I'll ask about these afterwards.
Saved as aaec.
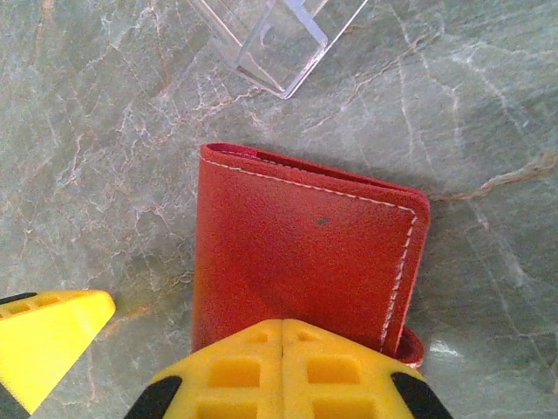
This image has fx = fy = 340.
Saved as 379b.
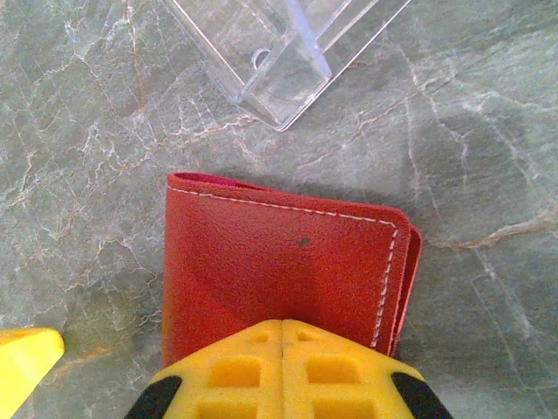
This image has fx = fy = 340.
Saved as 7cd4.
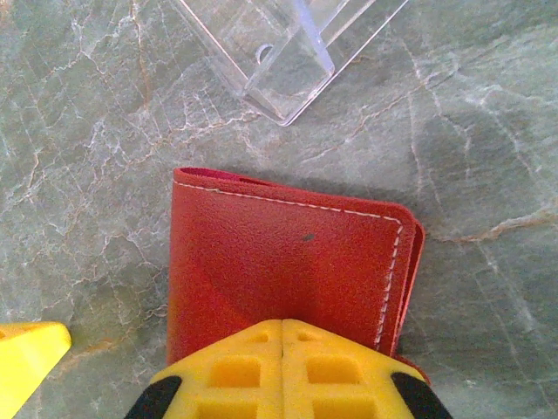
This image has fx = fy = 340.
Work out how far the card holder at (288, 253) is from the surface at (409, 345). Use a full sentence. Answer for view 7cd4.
As the crow flies, the card holder at (288, 253) to the surface at (409, 345) is 1.7 in.
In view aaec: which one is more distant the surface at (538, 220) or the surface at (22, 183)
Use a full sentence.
Checking the surface at (538, 220) against the surface at (22, 183), the farther from the camera turns out to be the surface at (22, 183).
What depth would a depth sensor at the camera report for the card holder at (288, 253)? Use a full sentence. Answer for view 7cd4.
Relative to the camera, the card holder at (288, 253) sits at a depth of 3.6 in.
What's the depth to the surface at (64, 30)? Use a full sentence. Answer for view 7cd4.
The surface at (64, 30) sits 5.6 in from the camera.
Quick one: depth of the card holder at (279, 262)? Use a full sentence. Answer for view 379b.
The range from the camera to the card holder at (279, 262) is 3.6 in.
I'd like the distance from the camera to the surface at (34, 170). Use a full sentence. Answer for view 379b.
The distance between the camera and the surface at (34, 170) comes out to 6.3 in.
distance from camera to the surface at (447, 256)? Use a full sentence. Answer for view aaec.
From the lens, the surface at (447, 256) is about 3.6 in away.
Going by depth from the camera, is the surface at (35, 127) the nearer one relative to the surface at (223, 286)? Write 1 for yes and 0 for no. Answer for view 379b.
0
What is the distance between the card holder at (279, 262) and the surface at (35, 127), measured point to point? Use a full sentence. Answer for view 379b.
The straight-line distance between the card holder at (279, 262) and the surface at (35, 127) is 5.5 in.
